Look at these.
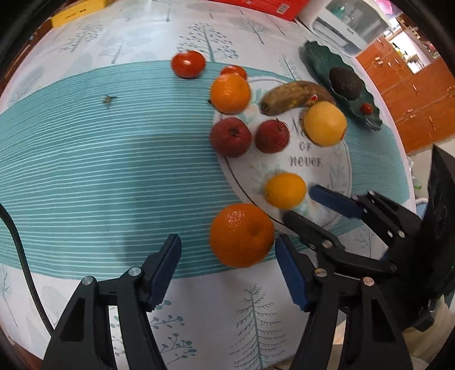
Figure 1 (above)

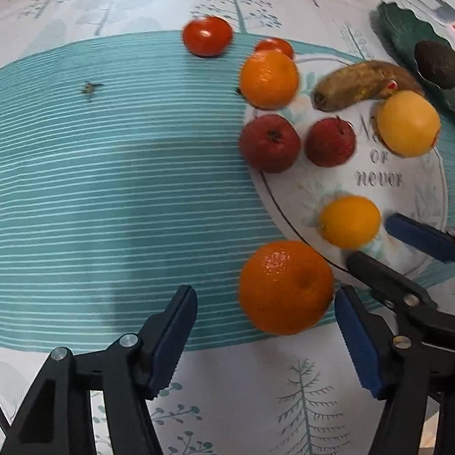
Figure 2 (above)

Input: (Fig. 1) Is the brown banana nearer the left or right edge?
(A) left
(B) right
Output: B
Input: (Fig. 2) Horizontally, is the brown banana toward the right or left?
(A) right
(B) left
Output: A
